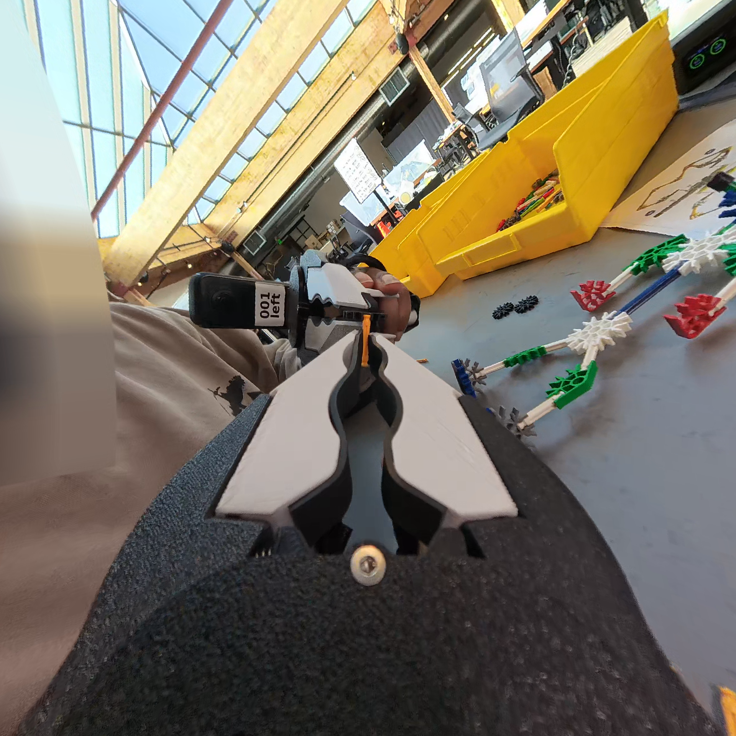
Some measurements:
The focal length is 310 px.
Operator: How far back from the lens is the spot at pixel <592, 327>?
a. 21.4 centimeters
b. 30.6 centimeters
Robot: a
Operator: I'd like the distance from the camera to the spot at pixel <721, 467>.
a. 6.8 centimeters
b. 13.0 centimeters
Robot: b
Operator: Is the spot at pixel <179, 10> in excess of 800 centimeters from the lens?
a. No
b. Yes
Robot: a
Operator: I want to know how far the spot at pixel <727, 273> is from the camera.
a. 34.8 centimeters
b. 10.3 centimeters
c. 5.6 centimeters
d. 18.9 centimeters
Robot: d
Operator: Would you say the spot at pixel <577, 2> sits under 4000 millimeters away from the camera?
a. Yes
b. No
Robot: a
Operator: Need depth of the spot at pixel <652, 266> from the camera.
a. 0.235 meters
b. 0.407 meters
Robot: a
